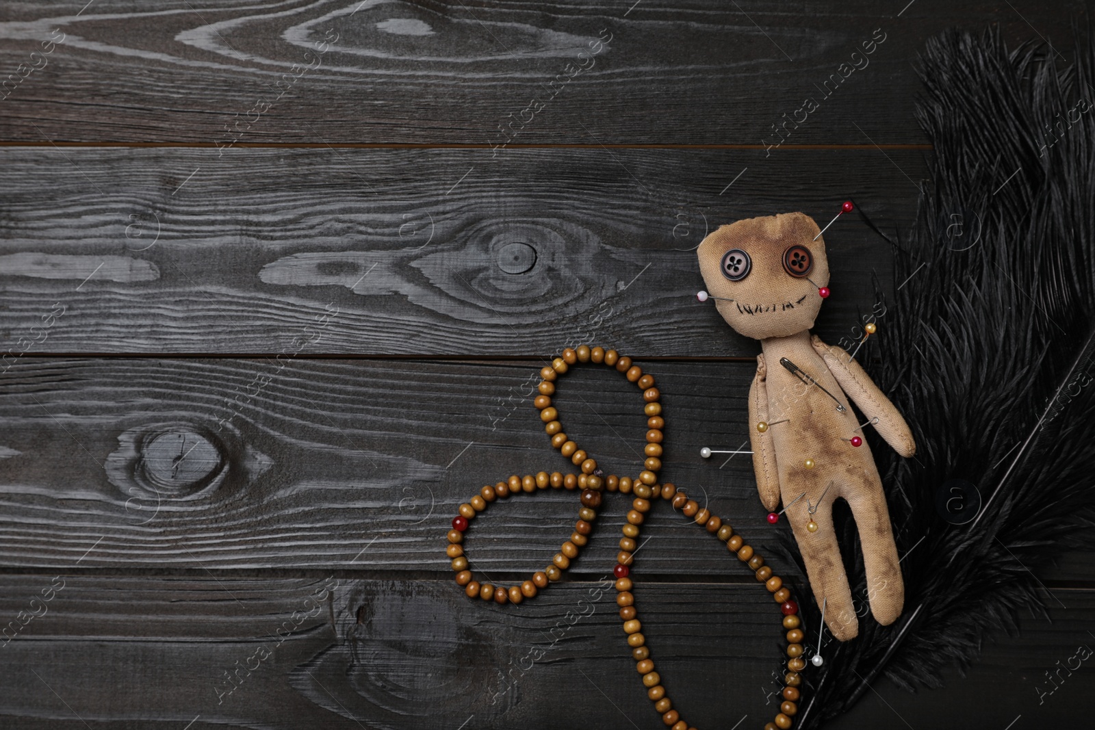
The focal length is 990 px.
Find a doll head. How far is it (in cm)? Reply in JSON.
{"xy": [766, 274], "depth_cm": 38.2}
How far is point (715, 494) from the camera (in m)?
0.416
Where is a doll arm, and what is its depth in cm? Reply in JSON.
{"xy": [762, 441], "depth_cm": 39.2}
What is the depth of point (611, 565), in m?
0.414
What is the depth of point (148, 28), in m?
0.444
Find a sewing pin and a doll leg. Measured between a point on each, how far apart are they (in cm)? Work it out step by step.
Sewing pin: at (820, 636), depth ~ 39.6 cm
Doll leg: at (877, 549), depth ~ 38.0 cm
Gap across the image ~ 4.1 cm
Depth gap = 39.6 - 38.0 = 1.6 cm
Straight-line distance = sqrt(gap across the image**2 + depth gap**2) = sqrt(4.1**2 + 1.6**2) = 4.4 cm
